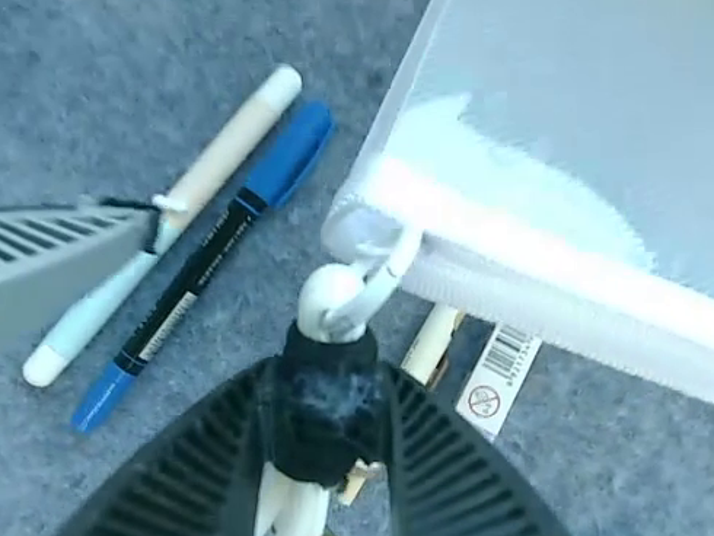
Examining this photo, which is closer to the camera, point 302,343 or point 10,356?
point 302,343

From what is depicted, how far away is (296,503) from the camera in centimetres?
12.3

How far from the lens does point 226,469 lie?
0.318 ft

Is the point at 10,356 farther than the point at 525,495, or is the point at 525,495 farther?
the point at 10,356

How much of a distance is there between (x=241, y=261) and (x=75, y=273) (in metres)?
0.125

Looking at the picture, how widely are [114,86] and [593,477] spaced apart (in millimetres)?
224

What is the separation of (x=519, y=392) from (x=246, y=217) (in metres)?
0.113

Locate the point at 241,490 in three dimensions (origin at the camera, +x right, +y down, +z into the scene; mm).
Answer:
(-17, 32, 97)

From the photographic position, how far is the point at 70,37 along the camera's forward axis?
0.251 meters

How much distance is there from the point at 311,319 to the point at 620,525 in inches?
6.53

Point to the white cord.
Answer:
(330, 297)

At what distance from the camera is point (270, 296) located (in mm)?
237

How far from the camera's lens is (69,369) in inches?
9.27

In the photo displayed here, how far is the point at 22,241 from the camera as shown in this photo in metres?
0.111

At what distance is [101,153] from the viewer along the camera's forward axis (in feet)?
0.806

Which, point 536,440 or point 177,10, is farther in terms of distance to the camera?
point 177,10

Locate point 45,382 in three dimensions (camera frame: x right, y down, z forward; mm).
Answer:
(-107, 39, 228)

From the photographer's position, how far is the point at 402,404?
11.0 centimetres
